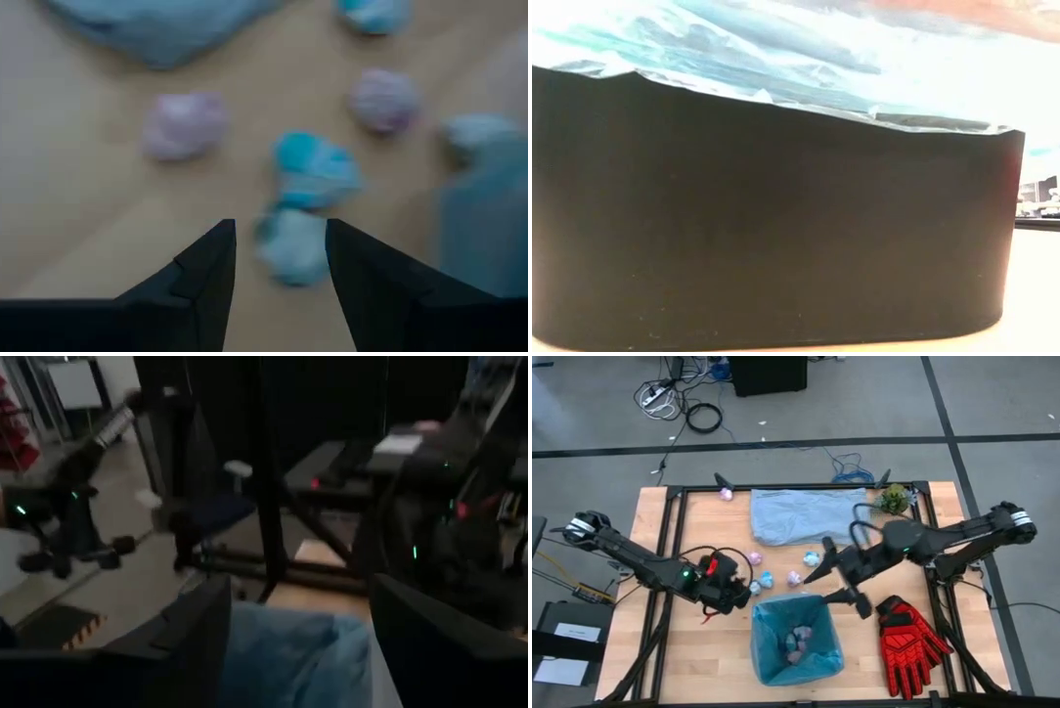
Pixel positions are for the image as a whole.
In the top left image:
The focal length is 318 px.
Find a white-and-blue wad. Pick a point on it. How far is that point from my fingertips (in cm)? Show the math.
Where the fingertips would meet: pixel (283, 234), depth ~ 11.0 cm
White-and-blue wad: pixel (293, 244), depth ~ 18.4 cm
Ahead = object depth - fingertip depth = 18.4 - 11.0 = 7.4 cm
Right of the fingertips ~ 1.3 cm
Down from the fingertips ~ 1.9 cm
Total distance = sqrt(ahead**2 + right**2 + down**2) = sqrt(7.4**2 + 1.3**2 + 1.9**2) = 7.7 cm
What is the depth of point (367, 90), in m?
0.24
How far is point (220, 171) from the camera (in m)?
0.23
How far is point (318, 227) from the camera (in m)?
0.19
